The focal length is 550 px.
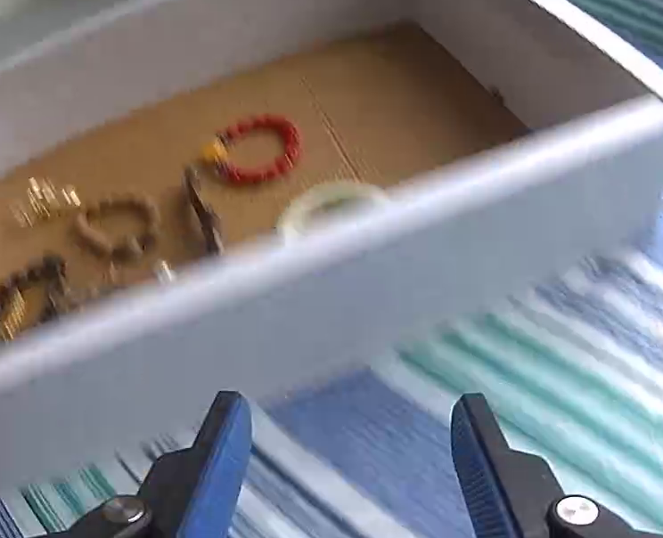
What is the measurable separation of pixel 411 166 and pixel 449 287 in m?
0.126

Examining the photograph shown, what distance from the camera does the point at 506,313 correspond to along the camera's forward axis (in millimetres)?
276

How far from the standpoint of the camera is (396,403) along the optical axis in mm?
257

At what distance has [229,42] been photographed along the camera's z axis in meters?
0.430

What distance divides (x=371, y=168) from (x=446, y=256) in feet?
0.456

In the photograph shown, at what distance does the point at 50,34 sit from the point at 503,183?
2.188ft

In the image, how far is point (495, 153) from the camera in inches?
13.59

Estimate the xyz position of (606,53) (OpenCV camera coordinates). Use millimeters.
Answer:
(146, -115, 250)

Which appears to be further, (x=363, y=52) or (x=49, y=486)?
(x=363, y=52)

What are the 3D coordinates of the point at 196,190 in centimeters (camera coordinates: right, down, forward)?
(-9.0, -5.2, 35.6)

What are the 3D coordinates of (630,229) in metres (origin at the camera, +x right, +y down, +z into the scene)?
(0.167, -0.021, 0.274)

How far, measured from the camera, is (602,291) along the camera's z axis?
0.901 ft

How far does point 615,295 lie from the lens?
27.2 centimetres

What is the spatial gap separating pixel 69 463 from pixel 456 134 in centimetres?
31.4

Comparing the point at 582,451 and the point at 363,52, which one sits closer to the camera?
the point at 582,451

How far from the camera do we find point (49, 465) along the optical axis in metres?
0.241

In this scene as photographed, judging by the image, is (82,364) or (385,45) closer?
(82,364)

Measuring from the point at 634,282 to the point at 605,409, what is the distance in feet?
0.265

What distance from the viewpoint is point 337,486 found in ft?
0.773

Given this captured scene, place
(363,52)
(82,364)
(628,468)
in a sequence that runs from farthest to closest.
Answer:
(363,52), (628,468), (82,364)

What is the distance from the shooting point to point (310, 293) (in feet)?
0.693

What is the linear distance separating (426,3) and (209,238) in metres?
0.281

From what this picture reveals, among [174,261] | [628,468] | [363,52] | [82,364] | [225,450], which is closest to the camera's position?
[225,450]
